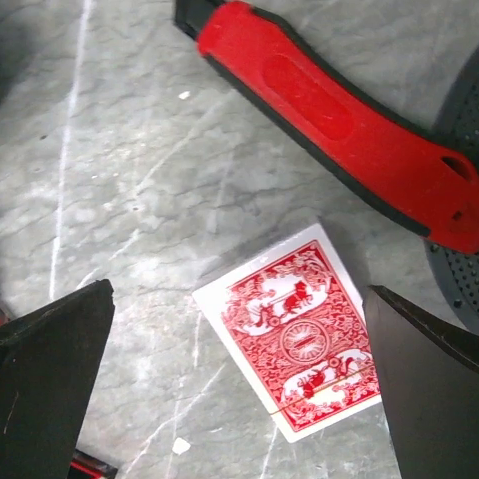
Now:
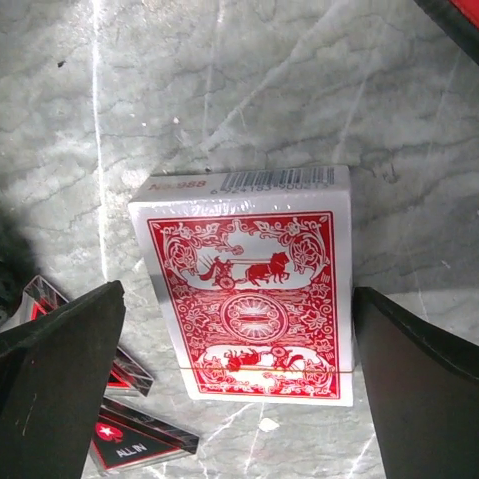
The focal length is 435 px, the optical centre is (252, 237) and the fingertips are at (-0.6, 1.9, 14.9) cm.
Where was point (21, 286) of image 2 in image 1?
out of view
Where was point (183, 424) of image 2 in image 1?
[104, 454]
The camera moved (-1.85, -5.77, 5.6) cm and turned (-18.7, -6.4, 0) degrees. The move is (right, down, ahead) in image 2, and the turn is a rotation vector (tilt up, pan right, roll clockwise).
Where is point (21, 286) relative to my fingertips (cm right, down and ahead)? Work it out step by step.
Match in image 1: out of view, so can't triangulate
Depth by eye ≈ 17.1 cm
Right of the camera = (x - centre x) * depth / focal length = (21 - 252) * 17.1 / 435 = -9.1 cm
Down from the camera = (y - centre y) * depth / focal length = (286 - 237) * 17.1 / 435 = 1.9 cm
Offset = (right, down, depth) - fingertips = (-9.1, 1.9, 17.1) - (-0.6, 1.9, 14.9) = (-8.5, 0.0, 2.2) cm
Between the fingers? no
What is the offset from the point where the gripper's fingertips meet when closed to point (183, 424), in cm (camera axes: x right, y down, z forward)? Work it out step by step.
Match in image 1: (104, 454)
Lens distortion: small
With the camera's turn undone = (104, 454) rotated by (18.7, 6.4, 0) degrees = (168, 293)
Parallax in y = 293 - 424 = -131 px
Pixels from centre = 293 - 237 = 56 px
Depth = (focal length * move down - pixels from centre * move ahead) / parallax = (435 * (-5.77) - 56 * 5.6) / (-131) = (-2509.95 - 313.6) / (-131) = -2823.55 / (-131) = 21.6 cm
Right of the camera = (x - centre x) * depth / focal length = (183 - 252) * 21.6 / 435 = -3.4 cm
Down from the camera = (y - centre y) * depth / focal length = (424 - 237) * 21.6 / 435 = 9.3 cm
Offset = (right, down, depth) - fingertips = (-3.4, 9.3, 21.6) - (-0.6, 1.9, 14.9) = (-2.8, 7.4, 6.7) cm
Between the fingers? no
